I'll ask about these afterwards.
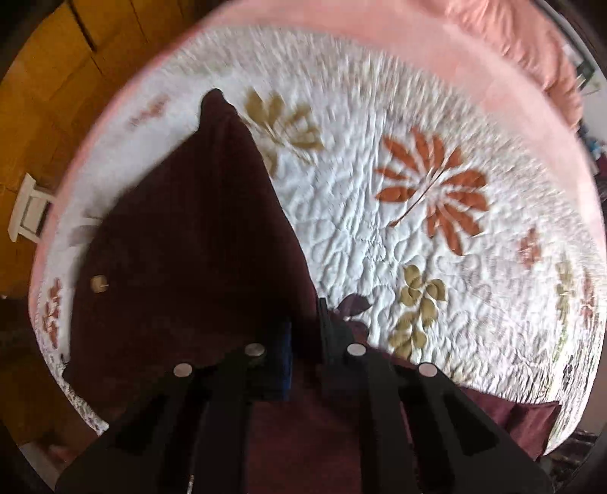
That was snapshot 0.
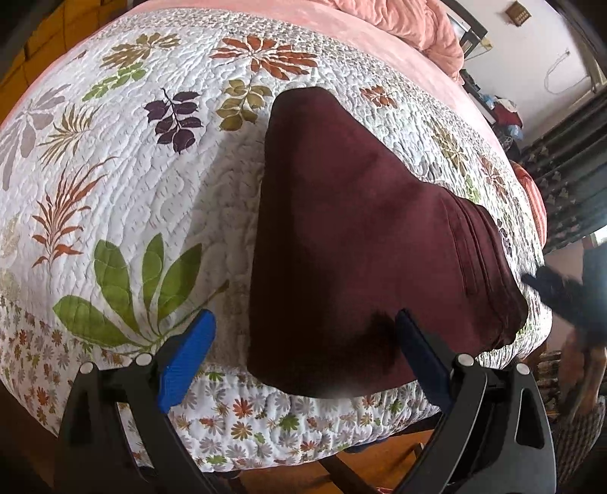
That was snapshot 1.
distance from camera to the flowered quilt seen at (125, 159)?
14.7 cm

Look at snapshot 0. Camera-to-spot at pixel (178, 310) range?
17.5 cm

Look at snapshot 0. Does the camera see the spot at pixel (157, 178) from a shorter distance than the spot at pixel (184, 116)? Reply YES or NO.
YES

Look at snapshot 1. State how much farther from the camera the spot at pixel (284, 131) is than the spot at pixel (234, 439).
5.0 cm

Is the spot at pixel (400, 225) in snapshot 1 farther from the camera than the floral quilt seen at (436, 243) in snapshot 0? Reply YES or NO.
NO

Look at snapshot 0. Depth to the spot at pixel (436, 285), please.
20.9 cm

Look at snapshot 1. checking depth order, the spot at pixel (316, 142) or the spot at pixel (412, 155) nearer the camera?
The spot at pixel (316, 142)

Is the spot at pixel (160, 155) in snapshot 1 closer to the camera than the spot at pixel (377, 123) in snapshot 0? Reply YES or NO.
YES

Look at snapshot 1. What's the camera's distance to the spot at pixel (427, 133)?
35.3 cm

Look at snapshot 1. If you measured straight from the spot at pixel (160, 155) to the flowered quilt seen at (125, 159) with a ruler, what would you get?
3.5 cm

